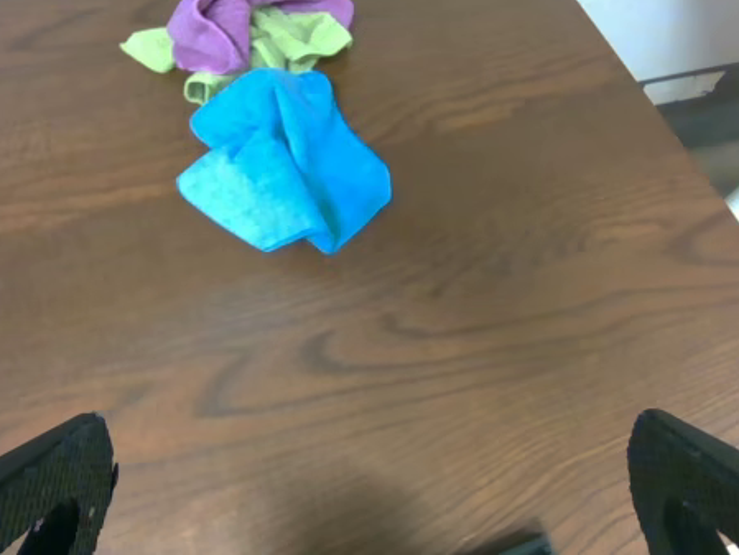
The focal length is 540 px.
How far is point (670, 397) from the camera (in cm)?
47.2
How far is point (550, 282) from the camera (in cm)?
51.4
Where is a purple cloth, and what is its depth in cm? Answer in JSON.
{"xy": [208, 27], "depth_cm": 51.0}
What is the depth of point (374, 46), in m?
0.636
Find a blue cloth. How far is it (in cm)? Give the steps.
Pixel: (288, 178)
Edges: (217, 95), (348, 238)
Apparent size = √((348 - 217)² + (238 - 95)²) = 194 px
Real size ≈ 18.9 cm
Depth = focal length × real size / apparent size = 540 × 18.9 / 194 = 52.6 cm
